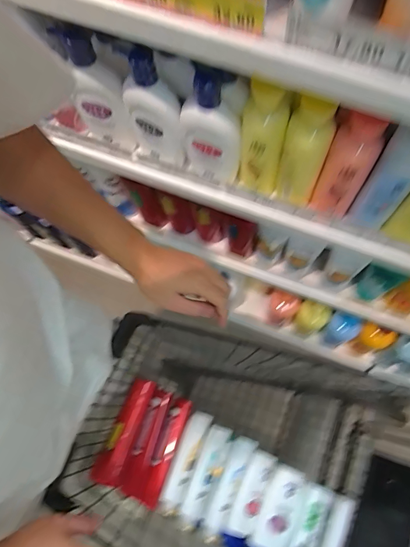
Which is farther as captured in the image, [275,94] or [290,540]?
[290,540]

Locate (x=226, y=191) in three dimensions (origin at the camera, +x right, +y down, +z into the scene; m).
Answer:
(0.039, -0.141, 0.662)

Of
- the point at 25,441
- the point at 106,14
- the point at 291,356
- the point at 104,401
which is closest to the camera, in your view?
the point at 25,441

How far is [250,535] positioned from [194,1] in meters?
0.820

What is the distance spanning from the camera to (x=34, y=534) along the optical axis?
443 millimetres

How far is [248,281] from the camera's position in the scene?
128.3 centimetres

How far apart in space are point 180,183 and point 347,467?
0.709 m

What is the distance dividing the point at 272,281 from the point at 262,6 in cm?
65.3

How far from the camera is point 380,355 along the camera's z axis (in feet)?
3.646

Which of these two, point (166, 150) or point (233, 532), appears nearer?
point (166, 150)

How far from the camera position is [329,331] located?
105.2 centimetres

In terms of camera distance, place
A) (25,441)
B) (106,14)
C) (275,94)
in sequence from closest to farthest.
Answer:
(25,441), (106,14), (275,94)

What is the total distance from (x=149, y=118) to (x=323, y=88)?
28.4 cm

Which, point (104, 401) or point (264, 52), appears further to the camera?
point (104, 401)

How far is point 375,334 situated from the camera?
100.4 centimetres

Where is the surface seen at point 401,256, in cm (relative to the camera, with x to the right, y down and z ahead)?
(32.2, -2.8, 60.1)

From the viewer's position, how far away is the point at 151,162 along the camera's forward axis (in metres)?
0.677

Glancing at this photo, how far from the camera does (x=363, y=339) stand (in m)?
1.033

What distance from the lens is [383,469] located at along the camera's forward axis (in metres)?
0.708

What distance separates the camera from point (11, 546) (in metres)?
0.422

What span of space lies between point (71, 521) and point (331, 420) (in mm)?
625

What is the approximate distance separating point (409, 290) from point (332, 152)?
46.6cm

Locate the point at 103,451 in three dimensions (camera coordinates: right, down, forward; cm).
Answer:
(-19.2, 34.3, 74.0)
